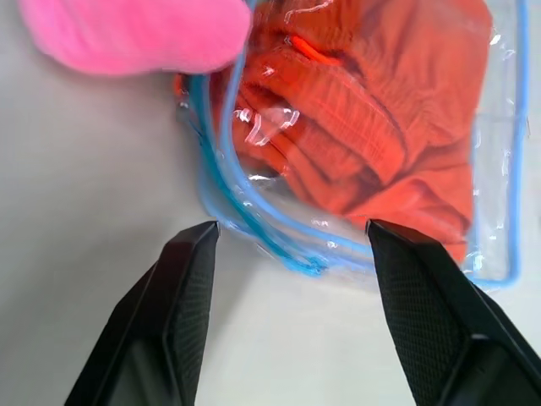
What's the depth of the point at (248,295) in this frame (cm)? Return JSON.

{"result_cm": 15.5}

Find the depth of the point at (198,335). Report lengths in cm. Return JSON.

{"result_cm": 7.3}

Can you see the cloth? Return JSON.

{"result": true}

